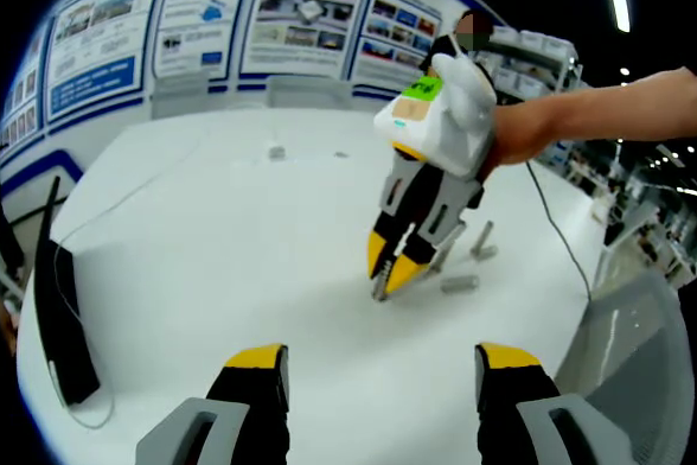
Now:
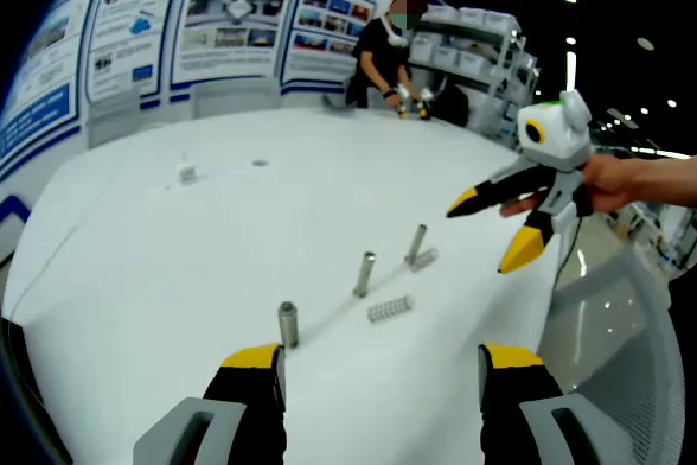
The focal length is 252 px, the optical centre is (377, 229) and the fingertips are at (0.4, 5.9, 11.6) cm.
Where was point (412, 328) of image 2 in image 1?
[470, 315]
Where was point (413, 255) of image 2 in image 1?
[478, 248]
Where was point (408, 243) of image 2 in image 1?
[475, 237]
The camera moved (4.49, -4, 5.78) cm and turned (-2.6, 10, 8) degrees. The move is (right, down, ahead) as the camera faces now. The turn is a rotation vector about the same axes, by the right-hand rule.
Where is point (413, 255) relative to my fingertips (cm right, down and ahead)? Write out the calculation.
In image 1: (478, 248)
Lens distortion: small
With the camera's turn undone = (478, 248) rotated by (2.6, -10, -8) degrees = (431, 225)
Shift in y = 225 − 255 = -30 px
Pixels from centre = 225 − 229 = -4 px
Depth = (focal length × move down − pixels from centre × move ahead) ÷ shift = (252 × (-4) − (-4) × 5.78) ÷ (-30) = (-1008 − (-23.12)) ÷ (-30) = -984.88 ÷ (-30) = 32.8 cm
Right of the camera = (x − centre x) × depth ÷ focal length = (413 − 377) × 32.8 ÷ 252 = 4.7 cm
Down from the camera = (y − centre y) × depth ÷ focal length = (255 − 229) × 32.8 ÷ 252 = 3.4 cm
Offset = (right, down, depth) − fingertips = (4.7, 3.4, 32.8) − (0.4, 5.9, 11.6) = (4.3, -2.5, 21.2) cm
Between the fingers? no
